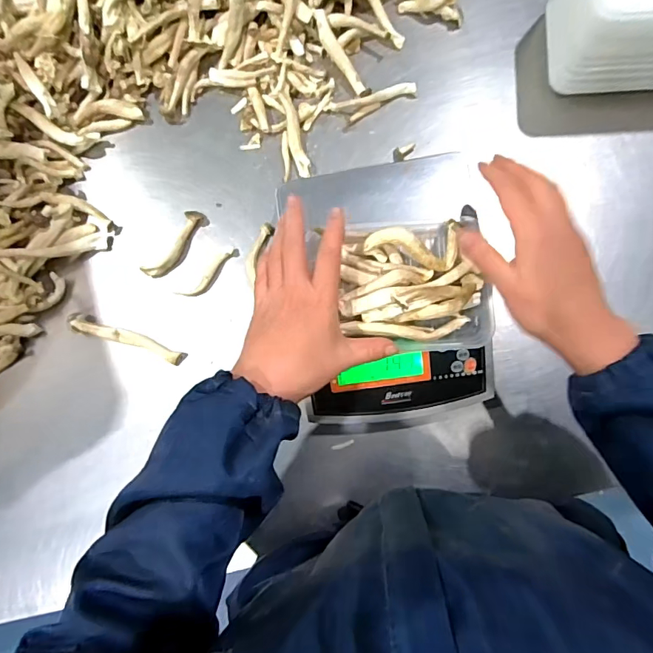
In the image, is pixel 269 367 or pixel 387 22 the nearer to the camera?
pixel 269 367

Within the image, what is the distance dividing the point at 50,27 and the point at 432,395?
21.43 inches

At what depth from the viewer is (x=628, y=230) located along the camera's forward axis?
504 millimetres

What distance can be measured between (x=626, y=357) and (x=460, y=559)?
18.7 cm

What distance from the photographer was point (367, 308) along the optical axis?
1.256ft

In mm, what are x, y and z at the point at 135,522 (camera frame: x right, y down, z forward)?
(-131, 136, 306)

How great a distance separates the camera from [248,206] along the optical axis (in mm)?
530

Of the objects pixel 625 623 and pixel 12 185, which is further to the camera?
pixel 12 185

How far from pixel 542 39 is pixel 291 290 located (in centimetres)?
43.6

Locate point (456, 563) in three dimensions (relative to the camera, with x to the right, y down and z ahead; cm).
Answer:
(6.2, 11.4, 20.7)

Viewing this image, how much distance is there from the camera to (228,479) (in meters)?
0.279

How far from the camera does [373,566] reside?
0.217 meters

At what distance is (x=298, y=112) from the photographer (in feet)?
1.758

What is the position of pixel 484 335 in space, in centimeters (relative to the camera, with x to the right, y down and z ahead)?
(15.0, 1.0, 42.8)

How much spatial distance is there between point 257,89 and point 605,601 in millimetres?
566

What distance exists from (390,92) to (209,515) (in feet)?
1.566

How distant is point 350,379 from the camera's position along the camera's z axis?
1.450ft

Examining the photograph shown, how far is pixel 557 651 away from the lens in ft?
0.546

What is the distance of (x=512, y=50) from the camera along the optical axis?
1.771ft

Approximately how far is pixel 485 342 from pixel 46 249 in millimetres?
476

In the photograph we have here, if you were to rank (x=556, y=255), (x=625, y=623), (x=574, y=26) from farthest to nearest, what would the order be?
(x=574, y=26), (x=556, y=255), (x=625, y=623)

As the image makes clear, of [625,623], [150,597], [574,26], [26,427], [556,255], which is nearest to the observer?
[625,623]
